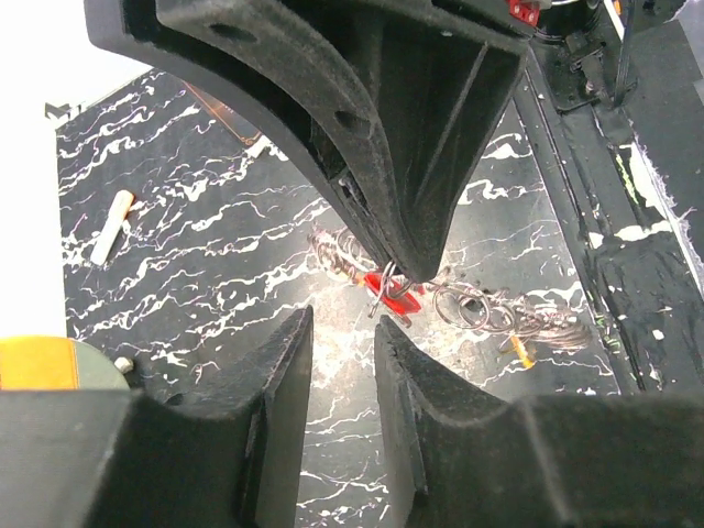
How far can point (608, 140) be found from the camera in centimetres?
39.8

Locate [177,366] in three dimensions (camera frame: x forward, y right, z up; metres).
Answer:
(0.564, -0.218, -0.131)

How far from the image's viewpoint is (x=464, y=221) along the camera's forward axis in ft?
1.44

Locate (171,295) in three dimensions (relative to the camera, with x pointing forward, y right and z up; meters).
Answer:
(0.587, -0.236, -0.039)

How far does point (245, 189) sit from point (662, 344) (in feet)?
1.56

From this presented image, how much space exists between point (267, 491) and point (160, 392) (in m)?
0.57

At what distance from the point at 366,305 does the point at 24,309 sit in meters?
0.53

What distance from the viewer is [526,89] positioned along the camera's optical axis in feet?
1.43

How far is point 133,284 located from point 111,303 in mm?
50

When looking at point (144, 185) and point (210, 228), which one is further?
point (144, 185)

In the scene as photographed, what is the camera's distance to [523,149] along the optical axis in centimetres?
42.7

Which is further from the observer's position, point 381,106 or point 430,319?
point 430,319

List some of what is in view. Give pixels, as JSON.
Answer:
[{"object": "keyring", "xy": [476, 309]}, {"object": "red key", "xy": [387, 290]}]

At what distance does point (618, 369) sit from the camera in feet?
1.21

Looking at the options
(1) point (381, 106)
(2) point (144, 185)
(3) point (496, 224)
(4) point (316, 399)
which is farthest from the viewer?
(2) point (144, 185)

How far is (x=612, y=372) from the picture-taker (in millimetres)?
370

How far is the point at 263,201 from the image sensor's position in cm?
54.6

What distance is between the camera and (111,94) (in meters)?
0.70
